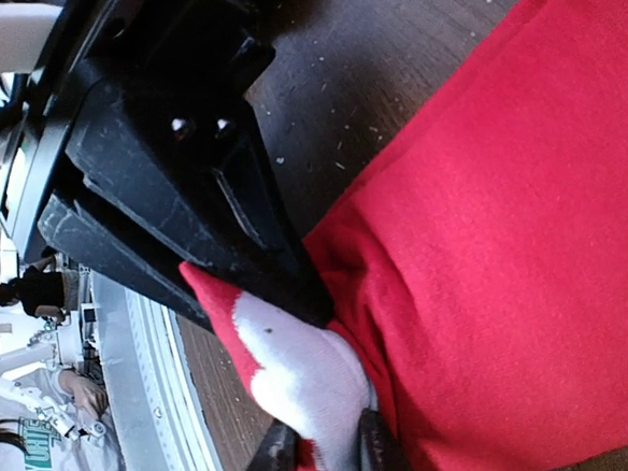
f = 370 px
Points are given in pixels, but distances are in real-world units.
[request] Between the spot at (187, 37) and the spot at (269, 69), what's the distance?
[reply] 6.4 cm
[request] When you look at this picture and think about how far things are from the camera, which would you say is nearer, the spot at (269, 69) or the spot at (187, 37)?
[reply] the spot at (187, 37)
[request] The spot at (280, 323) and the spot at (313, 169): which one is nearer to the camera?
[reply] the spot at (280, 323)
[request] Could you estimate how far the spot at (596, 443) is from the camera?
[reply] 5.1 cm
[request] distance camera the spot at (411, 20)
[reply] 9.0 cm
